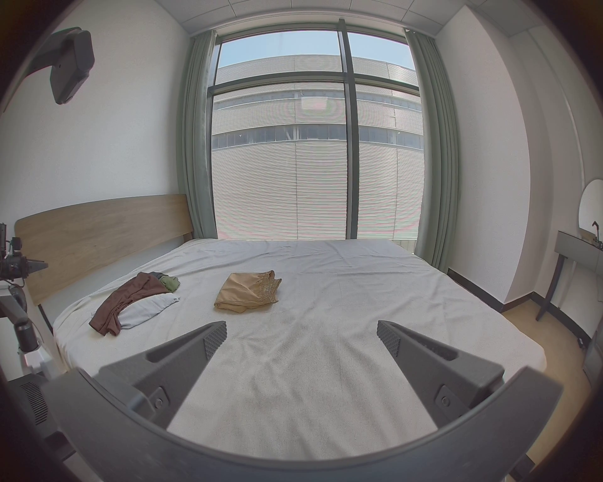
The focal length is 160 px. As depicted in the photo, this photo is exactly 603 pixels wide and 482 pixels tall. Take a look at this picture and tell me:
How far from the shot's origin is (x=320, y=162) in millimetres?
1436

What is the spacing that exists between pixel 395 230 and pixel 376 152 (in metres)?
0.77

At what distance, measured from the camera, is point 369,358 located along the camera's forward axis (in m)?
0.34

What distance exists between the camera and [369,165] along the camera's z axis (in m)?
1.34

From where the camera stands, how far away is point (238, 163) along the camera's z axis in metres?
1.46

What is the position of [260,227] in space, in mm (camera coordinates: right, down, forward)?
(-400, -135, 1578)

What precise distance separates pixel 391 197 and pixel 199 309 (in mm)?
1667

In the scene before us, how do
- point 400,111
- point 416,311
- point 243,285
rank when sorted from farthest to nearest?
point 400,111 → point 243,285 → point 416,311

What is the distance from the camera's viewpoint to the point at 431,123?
3.502 feet

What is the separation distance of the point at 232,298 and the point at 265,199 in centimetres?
114.1

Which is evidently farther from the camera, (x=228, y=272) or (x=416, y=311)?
(x=228, y=272)

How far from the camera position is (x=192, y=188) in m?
1.36

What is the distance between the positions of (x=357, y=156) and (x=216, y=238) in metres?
1.57

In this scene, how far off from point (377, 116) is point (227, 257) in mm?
1788

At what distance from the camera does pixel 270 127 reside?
1367 millimetres

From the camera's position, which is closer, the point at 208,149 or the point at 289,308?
the point at 289,308

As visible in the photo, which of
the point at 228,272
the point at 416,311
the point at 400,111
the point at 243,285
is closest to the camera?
the point at 416,311

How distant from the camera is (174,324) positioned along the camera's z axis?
44.4 cm

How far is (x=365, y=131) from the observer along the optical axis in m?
1.26

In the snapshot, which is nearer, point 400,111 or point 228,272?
point 228,272

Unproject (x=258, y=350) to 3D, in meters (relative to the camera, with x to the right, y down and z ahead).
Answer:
(-0.114, 0.297, 0.383)

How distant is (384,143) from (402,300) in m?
1.40

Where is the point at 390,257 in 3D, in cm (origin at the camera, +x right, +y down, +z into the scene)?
(60.3, 11.0, 100.4)
